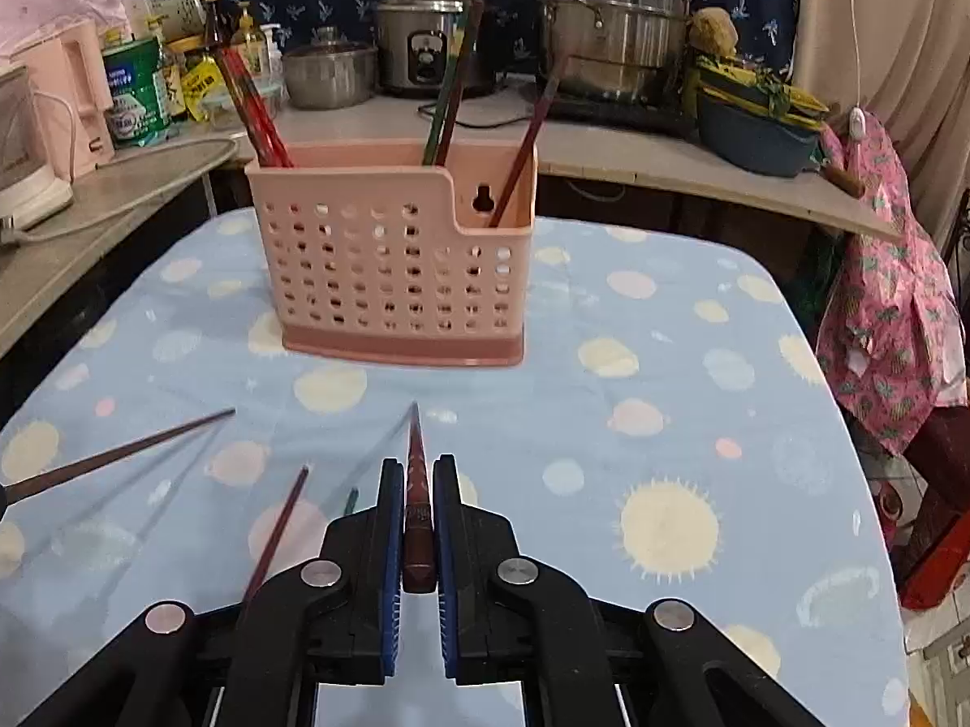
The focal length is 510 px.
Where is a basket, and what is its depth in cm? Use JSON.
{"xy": [387, 261], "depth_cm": 31.7}
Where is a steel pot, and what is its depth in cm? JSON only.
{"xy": [334, 71], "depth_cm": 80.3}
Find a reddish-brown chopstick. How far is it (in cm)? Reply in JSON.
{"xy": [275, 536], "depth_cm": 26.1}
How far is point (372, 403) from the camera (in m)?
0.34
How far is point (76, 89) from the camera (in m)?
0.55
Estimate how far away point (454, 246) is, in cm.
30.5
